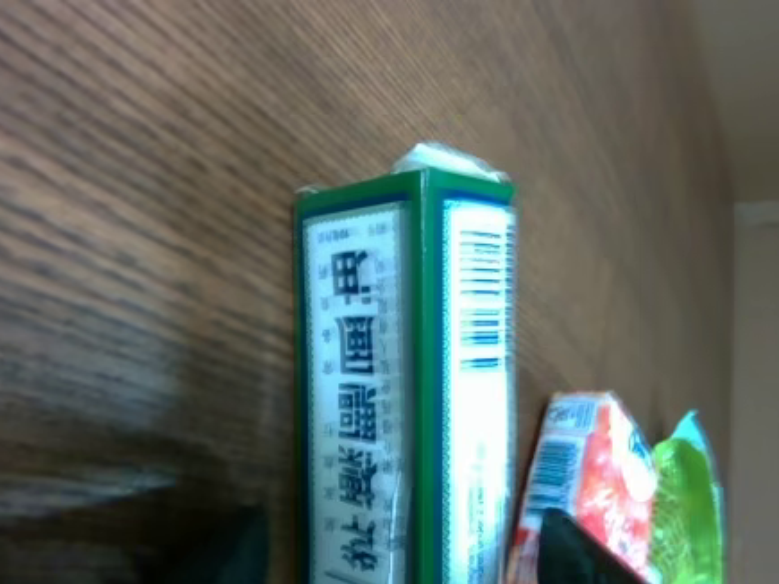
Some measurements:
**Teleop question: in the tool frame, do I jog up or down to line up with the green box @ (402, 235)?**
Up.

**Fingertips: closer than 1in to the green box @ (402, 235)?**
No.

